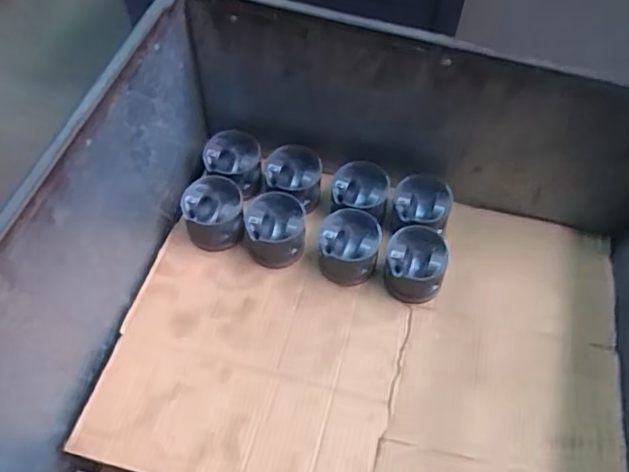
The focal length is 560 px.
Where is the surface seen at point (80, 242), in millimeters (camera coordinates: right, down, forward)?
(-269, 8, 662)

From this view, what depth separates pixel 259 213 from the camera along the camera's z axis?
2.775 ft

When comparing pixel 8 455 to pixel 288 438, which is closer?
pixel 8 455

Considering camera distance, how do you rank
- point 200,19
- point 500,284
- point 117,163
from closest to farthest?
point 117,163 → point 200,19 → point 500,284

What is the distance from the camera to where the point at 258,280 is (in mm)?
860

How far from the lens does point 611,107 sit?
689mm

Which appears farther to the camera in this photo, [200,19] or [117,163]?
[200,19]

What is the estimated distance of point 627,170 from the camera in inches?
29.07

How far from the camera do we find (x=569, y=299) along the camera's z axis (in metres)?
0.83

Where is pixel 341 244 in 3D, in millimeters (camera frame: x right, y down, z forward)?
(40, 13, 838)

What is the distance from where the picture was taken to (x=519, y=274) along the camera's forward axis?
85.8cm

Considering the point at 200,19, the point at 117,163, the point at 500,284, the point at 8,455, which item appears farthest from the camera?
the point at 500,284

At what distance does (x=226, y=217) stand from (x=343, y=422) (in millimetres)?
328

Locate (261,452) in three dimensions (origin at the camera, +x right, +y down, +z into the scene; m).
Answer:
(-0.067, 0.273, 0.717)

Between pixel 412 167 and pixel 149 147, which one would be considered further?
pixel 412 167

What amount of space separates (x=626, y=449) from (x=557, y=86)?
467 mm

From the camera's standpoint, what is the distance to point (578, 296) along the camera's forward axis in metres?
0.83

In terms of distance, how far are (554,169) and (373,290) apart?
31.1 cm

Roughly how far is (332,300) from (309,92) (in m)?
0.31

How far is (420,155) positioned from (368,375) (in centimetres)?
34.1

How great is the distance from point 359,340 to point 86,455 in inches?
14.64

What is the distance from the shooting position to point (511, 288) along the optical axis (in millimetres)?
846

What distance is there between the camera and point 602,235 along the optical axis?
869 millimetres
